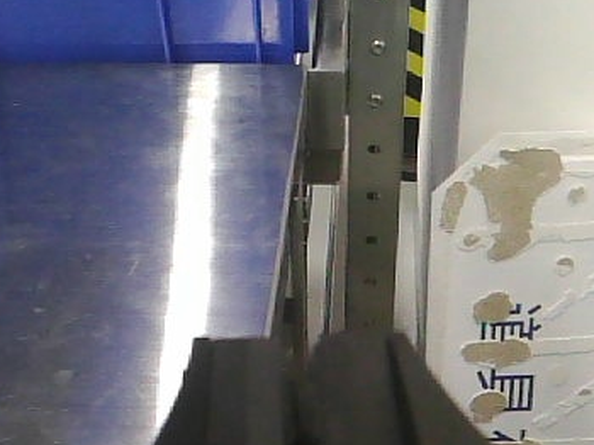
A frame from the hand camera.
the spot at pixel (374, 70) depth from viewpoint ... 69.4 centimeters
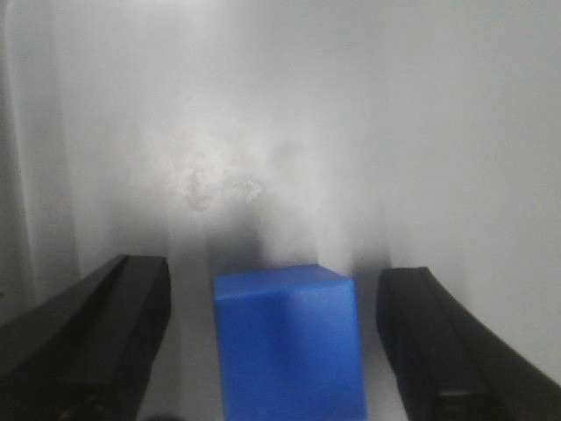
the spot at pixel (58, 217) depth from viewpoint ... 13.9 centimeters
